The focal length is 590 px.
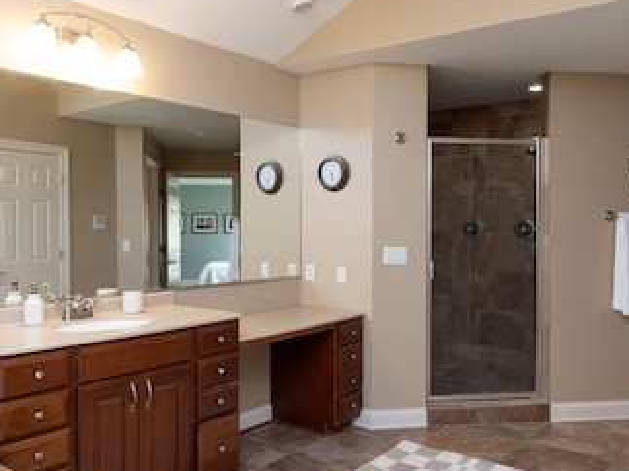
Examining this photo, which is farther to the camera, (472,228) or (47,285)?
(472,228)

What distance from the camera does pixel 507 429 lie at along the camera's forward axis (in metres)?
3.79

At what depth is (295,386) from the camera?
3.82 meters

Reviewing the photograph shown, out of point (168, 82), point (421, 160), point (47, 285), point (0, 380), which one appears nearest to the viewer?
point (0, 380)

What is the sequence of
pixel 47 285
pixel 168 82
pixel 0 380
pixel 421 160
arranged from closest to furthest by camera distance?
1. pixel 0 380
2. pixel 47 285
3. pixel 168 82
4. pixel 421 160

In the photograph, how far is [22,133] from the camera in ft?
8.99

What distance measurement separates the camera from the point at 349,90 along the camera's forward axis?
13.3 feet

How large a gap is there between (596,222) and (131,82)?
3140mm

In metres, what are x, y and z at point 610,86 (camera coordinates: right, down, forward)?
(2.01, -1.00, 4.16)

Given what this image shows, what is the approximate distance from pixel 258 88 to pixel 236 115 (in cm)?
27

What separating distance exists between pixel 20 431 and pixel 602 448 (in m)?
3.16

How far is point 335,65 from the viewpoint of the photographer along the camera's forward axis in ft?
13.1

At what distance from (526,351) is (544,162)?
132cm

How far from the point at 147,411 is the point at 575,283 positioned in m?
3.03

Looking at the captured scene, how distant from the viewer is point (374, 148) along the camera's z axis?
392cm

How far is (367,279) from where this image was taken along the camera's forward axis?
12.8 ft

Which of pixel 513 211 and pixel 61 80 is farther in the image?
pixel 513 211

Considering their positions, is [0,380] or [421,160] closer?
[0,380]

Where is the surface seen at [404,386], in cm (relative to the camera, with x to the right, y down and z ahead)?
(60, 102, 388)

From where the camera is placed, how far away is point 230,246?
382cm

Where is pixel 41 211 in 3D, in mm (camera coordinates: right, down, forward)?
(-1268, -105, 2770)

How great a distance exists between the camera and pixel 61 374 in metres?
2.18

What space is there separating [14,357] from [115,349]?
0.40 m
